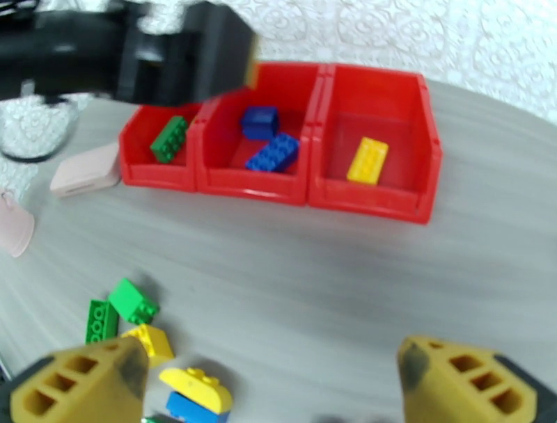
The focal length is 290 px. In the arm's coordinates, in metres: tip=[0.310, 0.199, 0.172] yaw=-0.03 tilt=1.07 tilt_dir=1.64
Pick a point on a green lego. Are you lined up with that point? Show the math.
Green lego: at (170, 140)
Where the gripper would land if lowered vertically: (315, 371)
Offset right in the picture ≈ -0.167 m
Offset up in the picture ≈ 0.276 m
Picture right, in the arm's axes = (cos(yaw), sin(yaw)) = (cos(-0.03), sin(-0.03)) = (1.000, -0.030)
Picture up, in the arm's axes = (-sin(yaw), cos(yaw)) = (0.030, 1.000)
Move = offset right × picture right + offset up × picture up = -0.167 × (1.000, -0.030) + 0.276 × (0.030, 1.000) = (-0.159, 0.281) m
Target = tip + move = (0.310, 0.199) + (-0.159, 0.281) = (0.151, 0.480) m
Distance to move = √((-0.159)² + 0.281²) = 0.323 m
Lined up (within 0.02 m)? 0.323 ≥ 0.02, so no
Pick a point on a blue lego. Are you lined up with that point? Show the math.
Blue lego: at (260, 121)
Where the gripper would land if lowered vertically: (315, 371)
Offset right in the picture ≈ -0.043 m
Offset up in the picture ≈ 0.273 m
Picture right, in the arm's axes = (cos(yaw), sin(yaw)) = (cos(-0.03), sin(-0.03)) = (1.000, -0.030)
Picture up, in the arm's axes = (-sin(yaw), cos(yaw)) = (0.030, 1.000)
Move = offset right × picture right + offset up × picture up = -0.043 × (1.000, -0.030) + 0.273 × (0.030, 1.000) = (-0.035, 0.274) m
Target = tip + move = (0.310, 0.199) + (-0.035, 0.274) = (0.275, 0.473) m
Distance to move = √((-0.035)² + 0.274²) = 0.276 m
Lined up (within 0.02 m)? 0.276 ≥ 0.02, so no
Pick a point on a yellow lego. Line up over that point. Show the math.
Yellow lego: at (190, 382)
Where the gripper would land if lowered vertically: (315, 371)
Offset right in the picture ≈ -0.100 m
Offset up in the picture ≈ -0.013 m
Picture right, in the arm's axes = (cos(yaw), sin(yaw)) = (cos(-0.03), sin(-0.03)) = (1.000, -0.030)
Picture up, in the arm's axes = (-sin(yaw), cos(yaw)) = (0.030, 1.000)
Move = offset right × picture right + offset up × picture up = -0.100 × (1.000, -0.030) + (-0.013) × (0.030, 1.000) = (-0.100, -0.010) m
Target = tip + move = (0.310, 0.199) + (-0.100, -0.010) = (0.210, 0.189) m
Distance to move = √((-0.100)² + (-0.010)²) = 0.100 m
Lined up before the move (within 0.02 m)? 0.100 ≥ 0.02, so no
